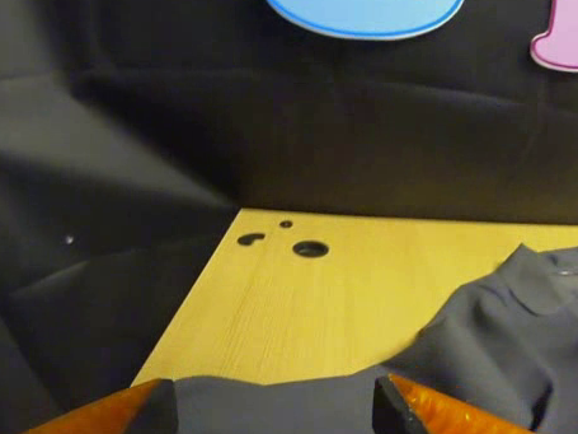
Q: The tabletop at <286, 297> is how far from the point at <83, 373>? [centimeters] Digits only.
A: 40.8
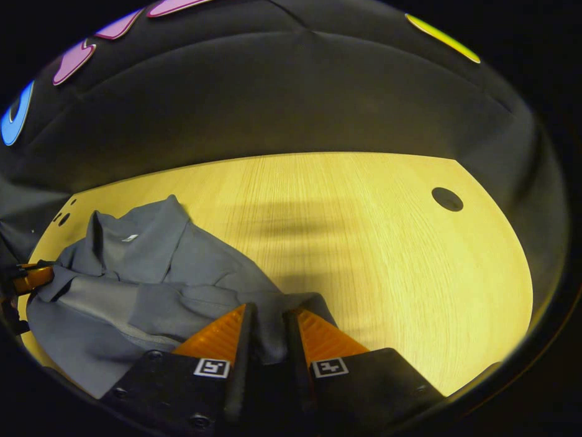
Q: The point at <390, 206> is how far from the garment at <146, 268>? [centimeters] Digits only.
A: 28.3
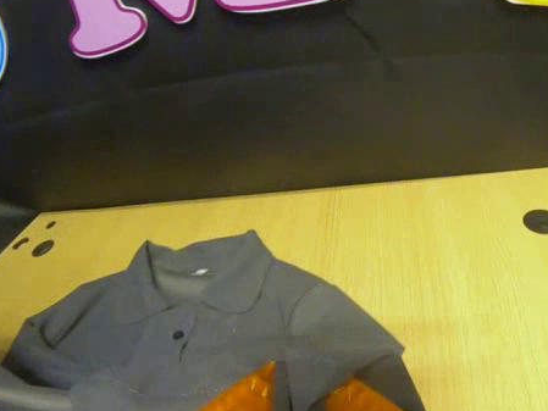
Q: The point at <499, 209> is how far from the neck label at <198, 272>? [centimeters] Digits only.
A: 39.7
